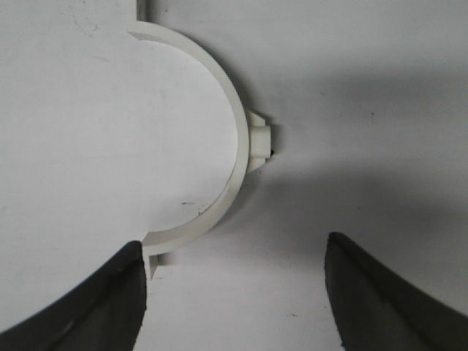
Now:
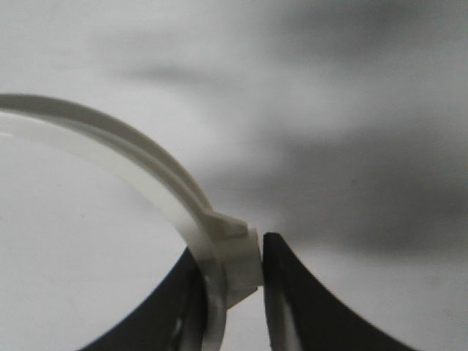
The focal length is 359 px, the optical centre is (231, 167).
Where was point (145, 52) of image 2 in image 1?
out of view
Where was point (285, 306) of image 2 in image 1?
on the gripper
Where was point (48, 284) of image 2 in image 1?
out of view
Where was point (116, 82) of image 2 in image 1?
out of view
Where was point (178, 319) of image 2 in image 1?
on the gripper
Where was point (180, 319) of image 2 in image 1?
on the gripper
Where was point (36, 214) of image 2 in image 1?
out of view
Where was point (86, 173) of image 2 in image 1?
out of view
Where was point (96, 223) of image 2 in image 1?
out of view
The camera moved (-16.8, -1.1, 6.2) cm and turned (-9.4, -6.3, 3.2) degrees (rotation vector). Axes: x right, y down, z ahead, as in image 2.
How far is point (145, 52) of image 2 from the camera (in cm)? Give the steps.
In image 1: out of view, so can't triangulate
Estimated depth ≈ 16.3 cm
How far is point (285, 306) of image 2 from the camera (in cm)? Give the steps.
In image 1: it moves with the camera, so can't triangulate
Estimated depth ≈ 7.7 cm
